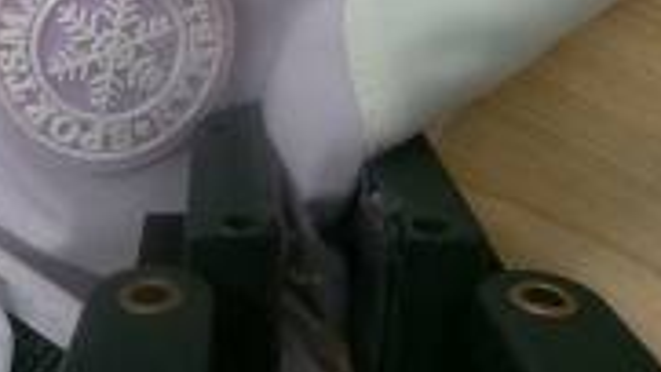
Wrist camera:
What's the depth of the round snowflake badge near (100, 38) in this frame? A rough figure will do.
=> ~9 centimetres
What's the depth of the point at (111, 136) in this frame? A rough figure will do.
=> ~9 centimetres
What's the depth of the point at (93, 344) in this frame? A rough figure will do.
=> ~6 centimetres
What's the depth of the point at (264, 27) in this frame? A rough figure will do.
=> ~9 centimetres
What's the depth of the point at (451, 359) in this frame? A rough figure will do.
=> ~8 centimetres
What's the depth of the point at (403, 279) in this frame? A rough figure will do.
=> ~8 centimetres
